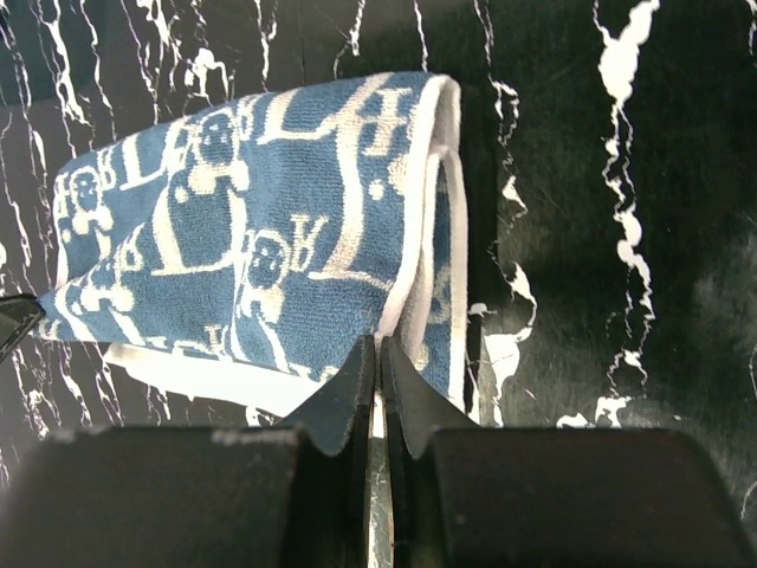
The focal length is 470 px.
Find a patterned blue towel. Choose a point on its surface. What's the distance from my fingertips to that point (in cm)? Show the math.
Where the fingertips would meet: pixel (377, 349), depth ≈ 14.9 cm
Patterned blue towel: pixel (266, 230), depth ≈ 19.2 cm
Forward = object depth - fingertip depth = 19.2 - 14.9 = 4.3 cm
Right of the fingertips ≈ -4.6 cm
Down from the fingertips ≈ -4.4 cm
Distance = √(forward² + right² + down²) = √(4.3² + (-4.6)² + (-4.4)²) = 7.7 cm
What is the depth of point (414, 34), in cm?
17.3
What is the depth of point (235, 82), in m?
0.222
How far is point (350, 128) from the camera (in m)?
0.164
